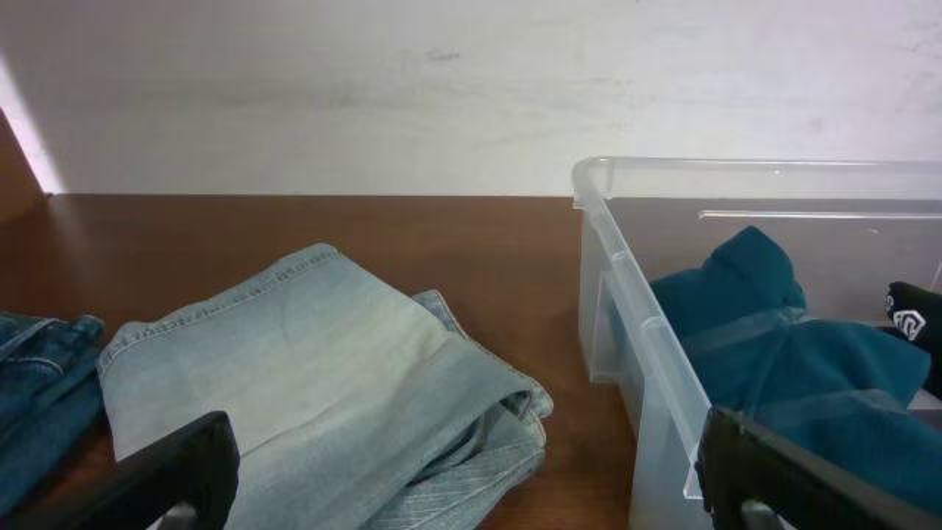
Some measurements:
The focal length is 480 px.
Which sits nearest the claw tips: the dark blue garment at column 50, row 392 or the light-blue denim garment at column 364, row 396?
the light-blue denim garment
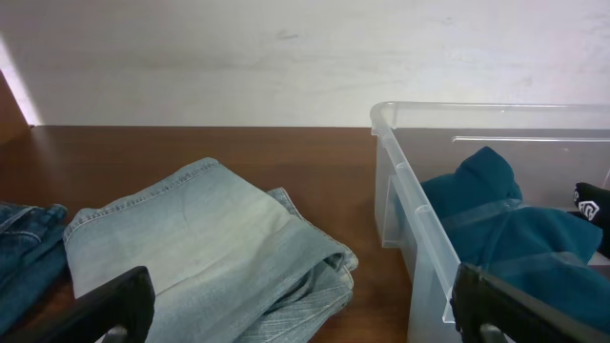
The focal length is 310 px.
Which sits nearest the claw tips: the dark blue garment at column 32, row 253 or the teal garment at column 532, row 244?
the teal garment
